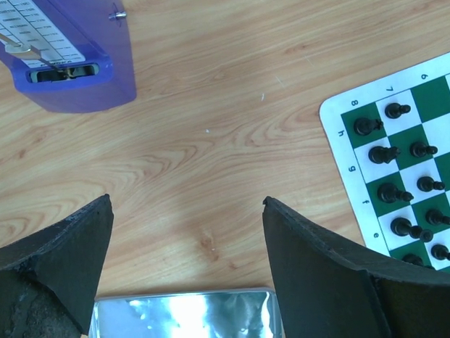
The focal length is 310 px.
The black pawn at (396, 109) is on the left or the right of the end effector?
Right.
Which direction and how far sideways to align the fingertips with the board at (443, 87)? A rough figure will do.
Right by 0.25 metres.
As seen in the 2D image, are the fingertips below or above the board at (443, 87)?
Below.
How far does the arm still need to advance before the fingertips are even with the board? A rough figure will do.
0.18 metres.
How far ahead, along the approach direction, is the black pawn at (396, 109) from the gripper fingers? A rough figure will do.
0.15 metres.
